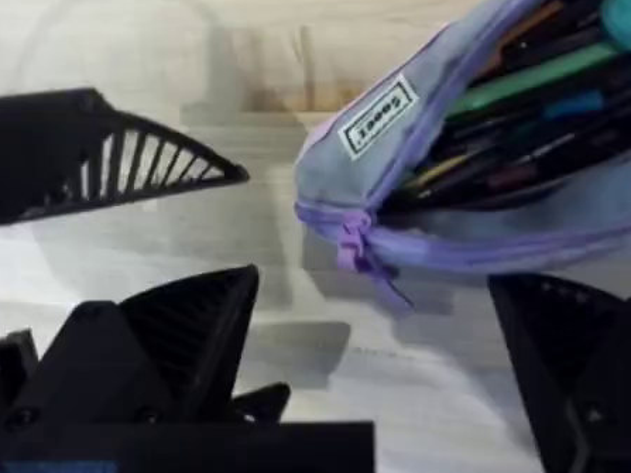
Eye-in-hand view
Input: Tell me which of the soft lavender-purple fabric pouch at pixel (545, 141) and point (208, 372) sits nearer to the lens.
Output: point (208, 372)
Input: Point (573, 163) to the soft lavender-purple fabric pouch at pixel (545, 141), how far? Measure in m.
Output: 0.015
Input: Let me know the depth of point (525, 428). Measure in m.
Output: 0.280
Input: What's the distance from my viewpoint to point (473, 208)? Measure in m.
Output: 0.229
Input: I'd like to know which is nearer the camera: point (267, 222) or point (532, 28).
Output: point (532, 28)
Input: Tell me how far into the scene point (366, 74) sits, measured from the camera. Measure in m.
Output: 0.277
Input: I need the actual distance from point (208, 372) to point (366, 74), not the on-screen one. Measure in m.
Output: 0.195
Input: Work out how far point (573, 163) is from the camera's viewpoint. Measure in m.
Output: 0.214
